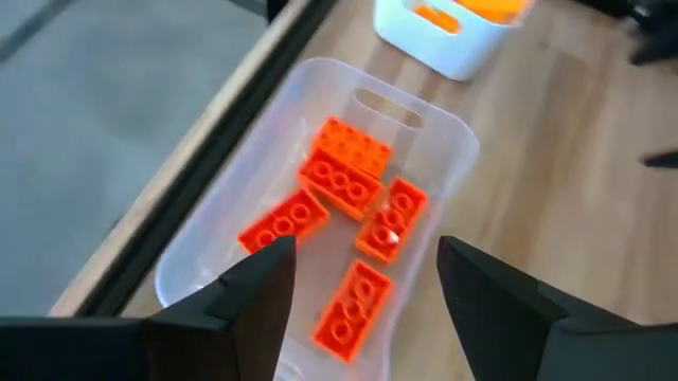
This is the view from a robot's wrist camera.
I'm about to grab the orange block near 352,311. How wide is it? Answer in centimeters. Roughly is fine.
I'd say 3 cm.

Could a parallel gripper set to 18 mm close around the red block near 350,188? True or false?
False

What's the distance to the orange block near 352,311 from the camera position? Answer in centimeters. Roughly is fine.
24 cm from the camera.

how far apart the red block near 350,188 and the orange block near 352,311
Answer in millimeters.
Close to 90 mm.

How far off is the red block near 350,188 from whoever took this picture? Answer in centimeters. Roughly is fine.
Estimated at 27 cm.

